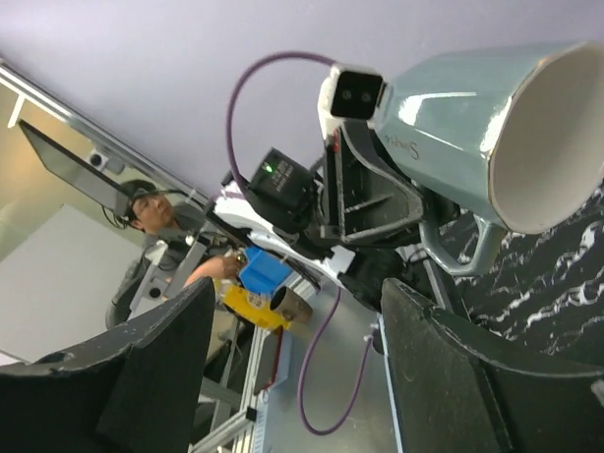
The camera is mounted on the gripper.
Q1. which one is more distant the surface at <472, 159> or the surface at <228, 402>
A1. surface at <228, 402>

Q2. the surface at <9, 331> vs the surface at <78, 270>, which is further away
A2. surface at <78, 270>

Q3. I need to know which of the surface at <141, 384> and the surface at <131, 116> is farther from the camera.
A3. surface at <131, 116>

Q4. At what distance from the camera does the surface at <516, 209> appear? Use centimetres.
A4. 17

